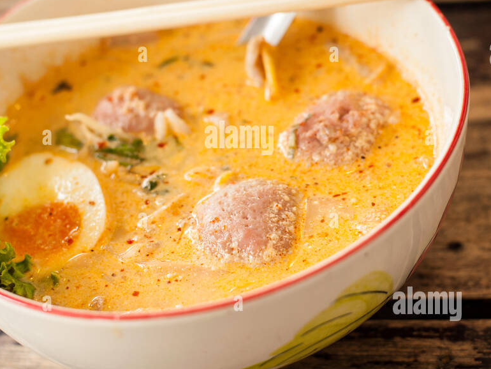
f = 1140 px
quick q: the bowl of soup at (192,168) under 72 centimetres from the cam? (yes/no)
yes
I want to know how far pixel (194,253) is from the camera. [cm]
35.5 centimetres
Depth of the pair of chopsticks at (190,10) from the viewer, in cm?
38.0 centimetres
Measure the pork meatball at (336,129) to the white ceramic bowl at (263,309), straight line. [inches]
3.7 inches
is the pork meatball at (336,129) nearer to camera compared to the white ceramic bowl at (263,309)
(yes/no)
no
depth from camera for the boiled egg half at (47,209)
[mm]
373 millimetres
